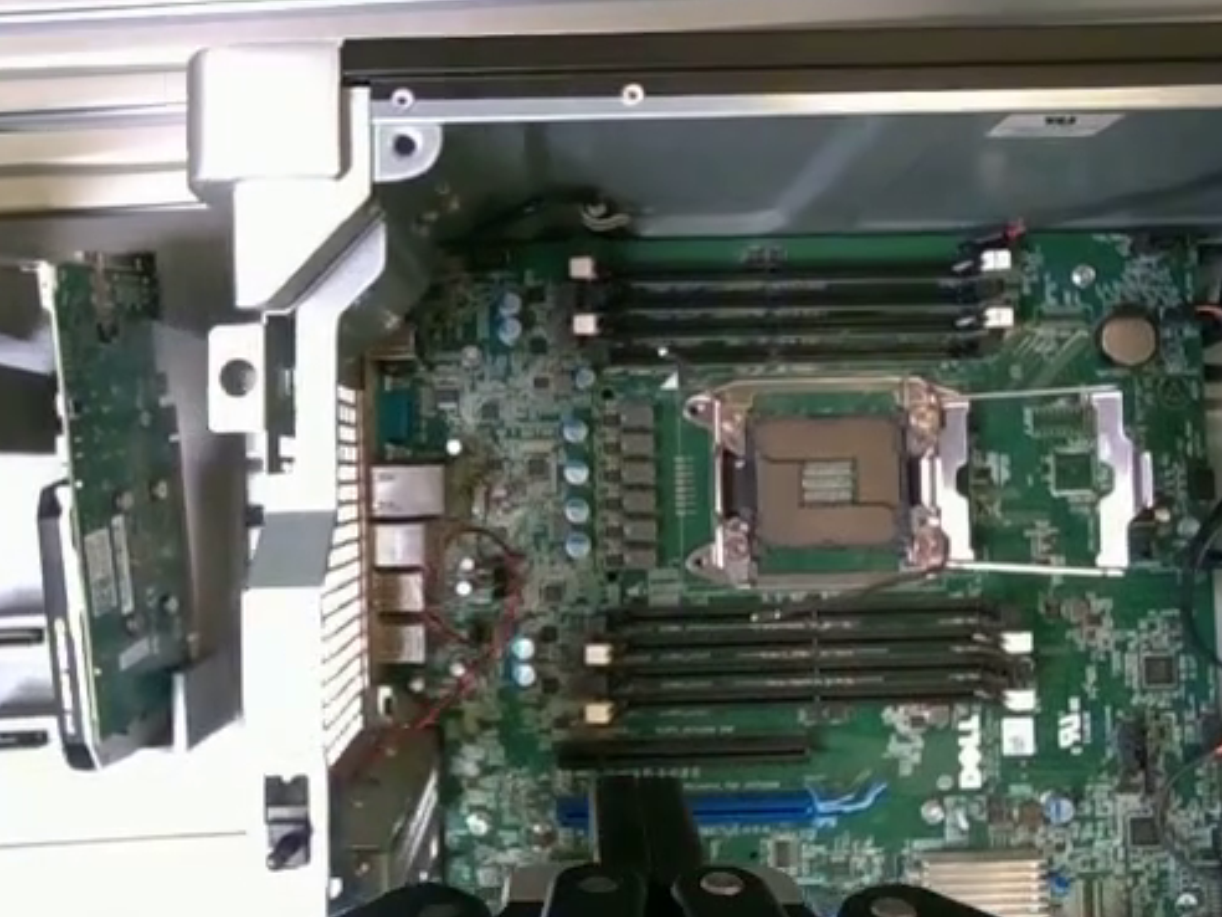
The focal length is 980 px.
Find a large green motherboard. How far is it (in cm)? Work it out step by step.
Pixel: (825, 515)
Edge pixels: (427, 617), (1174, 613)
Apparent span = √((1174 - 427)² + (617 - 613)²) = 747 px
Physical span ≈ 27.5 cm
Distance = focal length · physical span / apparent span = 980 · 27.5 / 747 = 36.1 cm
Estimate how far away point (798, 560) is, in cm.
35.8
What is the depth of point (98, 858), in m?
0.372
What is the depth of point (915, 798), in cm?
35.5
